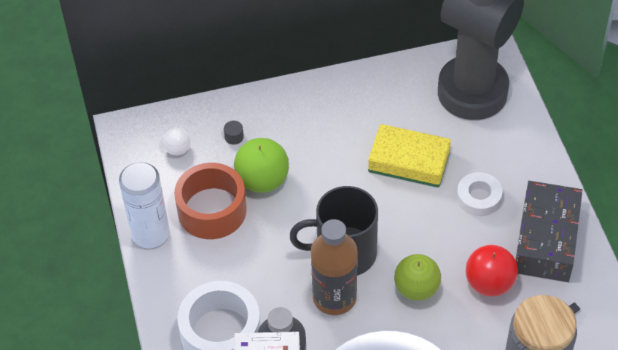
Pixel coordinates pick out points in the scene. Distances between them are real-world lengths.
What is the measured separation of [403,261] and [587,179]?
4.370 feet

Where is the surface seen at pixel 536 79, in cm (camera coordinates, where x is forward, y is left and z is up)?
(317.5, -53.5, 22.5)

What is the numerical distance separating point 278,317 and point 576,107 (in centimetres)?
167.5

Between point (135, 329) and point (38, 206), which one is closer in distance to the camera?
point (135, 329)

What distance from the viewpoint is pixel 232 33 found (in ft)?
6.69

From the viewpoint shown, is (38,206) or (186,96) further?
(38,206)

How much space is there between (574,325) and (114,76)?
0.82 meters

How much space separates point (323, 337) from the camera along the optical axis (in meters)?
1.76

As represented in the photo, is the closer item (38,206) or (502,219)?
(502,219)

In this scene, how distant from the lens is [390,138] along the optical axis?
1910mm

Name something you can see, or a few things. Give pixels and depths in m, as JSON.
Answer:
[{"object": "bottle", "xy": [334, 269], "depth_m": 1.688}, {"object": "mug", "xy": [354, 218], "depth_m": 1.835}]

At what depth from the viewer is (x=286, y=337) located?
153.5cm

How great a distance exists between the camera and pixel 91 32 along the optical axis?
196.4 cm

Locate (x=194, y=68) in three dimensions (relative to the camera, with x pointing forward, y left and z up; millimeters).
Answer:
(2083, 177, 164)

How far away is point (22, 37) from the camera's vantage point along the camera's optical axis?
328.9 cm

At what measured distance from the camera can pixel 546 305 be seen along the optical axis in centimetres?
162.4

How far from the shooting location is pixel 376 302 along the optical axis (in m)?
1.79

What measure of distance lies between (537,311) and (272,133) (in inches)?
20.55
